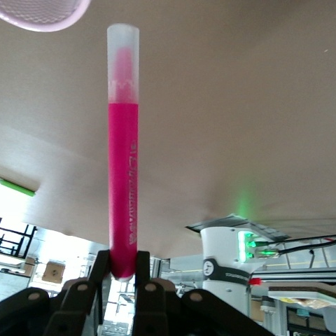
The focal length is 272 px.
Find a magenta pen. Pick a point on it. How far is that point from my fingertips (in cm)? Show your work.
Where the fingertips would meet: pixel (125, 267), depth ≈ 16.4 cm
Magenta pen: pixel (125, 147), depth ≈ 12.1 cm
Ahead = object depth − fingertip depth = 12.1 − 16.4 = -4.3 cm
Right of the fingertips ≈ 0.3 cm
Down from the fingertips ≈ -6.9 cm
Straight-line distance = √(ahead² + right² + down²) = √((-4.3)² + 0.3² + (-6.9)²) = 8.1 cm
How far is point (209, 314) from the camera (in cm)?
9.9
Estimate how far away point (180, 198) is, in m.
0.64
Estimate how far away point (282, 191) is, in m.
0.52
